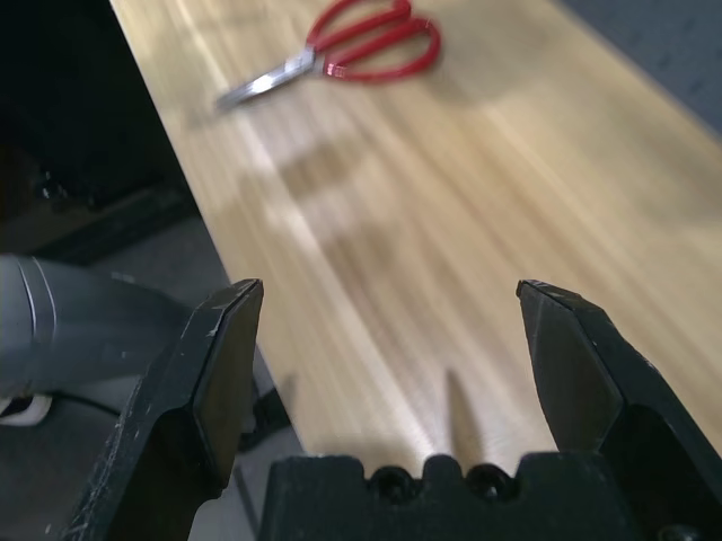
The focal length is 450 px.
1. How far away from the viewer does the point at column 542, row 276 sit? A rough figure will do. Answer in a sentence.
The camera is separated from the point at column 542, row 276 by 9 inches.
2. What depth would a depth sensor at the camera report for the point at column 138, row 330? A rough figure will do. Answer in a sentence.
The distance from the camera to the point at column 138, row 330 is 15 inches.
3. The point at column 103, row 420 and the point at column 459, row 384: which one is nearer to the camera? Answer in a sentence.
Of the point at column 103, row 420 and the point at column 459, row 384, the camera is closer to the point at column 459, row 384.
